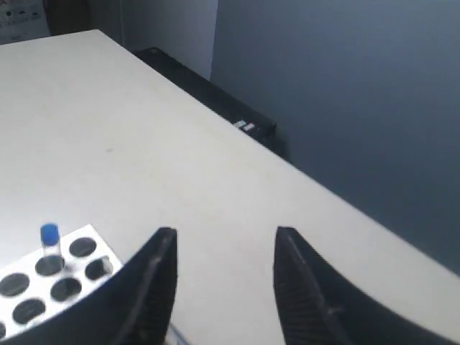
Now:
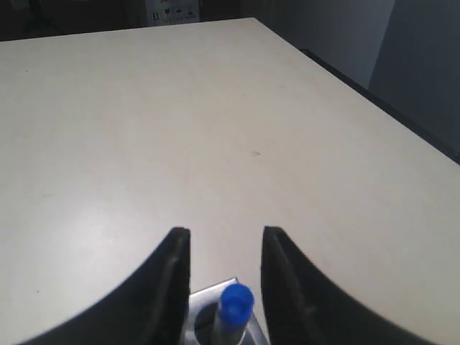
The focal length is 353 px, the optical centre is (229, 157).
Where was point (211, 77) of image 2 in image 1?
[64, 91]
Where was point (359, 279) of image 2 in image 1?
[183, 221]
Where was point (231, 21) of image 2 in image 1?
[76, 34]
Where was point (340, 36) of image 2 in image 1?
[180, 36]
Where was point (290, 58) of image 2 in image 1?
[132, 67]
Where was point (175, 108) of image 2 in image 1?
[35, 124]
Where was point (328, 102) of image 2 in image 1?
[164, 103]
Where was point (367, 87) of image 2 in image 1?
[208, 78]
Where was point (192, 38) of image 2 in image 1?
[39, 55]
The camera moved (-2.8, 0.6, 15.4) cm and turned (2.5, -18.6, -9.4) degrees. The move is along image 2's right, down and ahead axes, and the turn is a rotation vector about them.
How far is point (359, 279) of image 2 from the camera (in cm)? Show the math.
In image 1: (183, 221)
Lens distortion: small
With the camera's turn undone = (183, 221) rotated by (-2.5, 18.6, 9.4) degrees = (287, 239)
Shift in x = 287 - 359 = -72 px
Pixels from centre = 287 - 229 = 58 px
Depth = (focal length * move right - pixels from centre * move ahead) / shift = (353 * (-2.8) - 58 * 15.4) / (-72) = (-988.4 - 893.2) / (-72) = -1881.6 / (-72) = 26.1 cm
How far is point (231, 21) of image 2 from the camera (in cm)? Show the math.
In image 1: (76, 34)
Lens distortion: small
With the camera's turn undone = (76, 34) rotated by (-2.5, 18.6, 9.4) degrees = (218, 47)
Shift in y = 47 - 21 = 26 px
Pixels from centre = 47 - 157 = -110 px
Depth = (focal length * move down - pixels from centre * move ahead) / shift = (353 * 0.6 - (-110) * 15.4) / 26 = (211.8 - (-1694)) / 26 = 1905.8 / 26 = 73.3 cm
